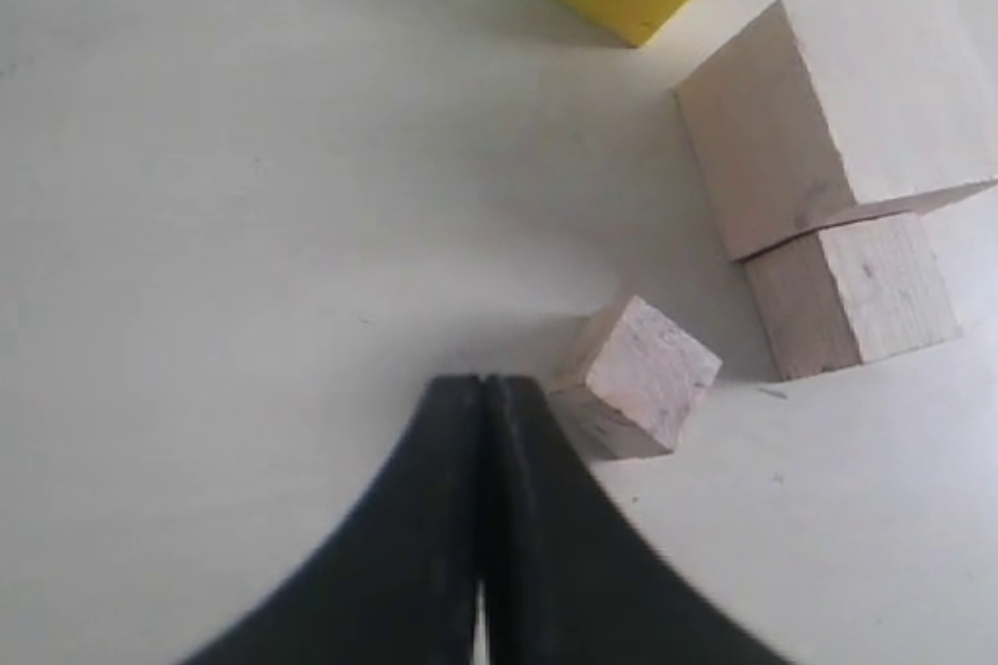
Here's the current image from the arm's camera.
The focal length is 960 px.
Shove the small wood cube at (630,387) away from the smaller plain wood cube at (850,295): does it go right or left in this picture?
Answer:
left
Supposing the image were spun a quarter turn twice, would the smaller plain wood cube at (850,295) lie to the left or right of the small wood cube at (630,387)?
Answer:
left
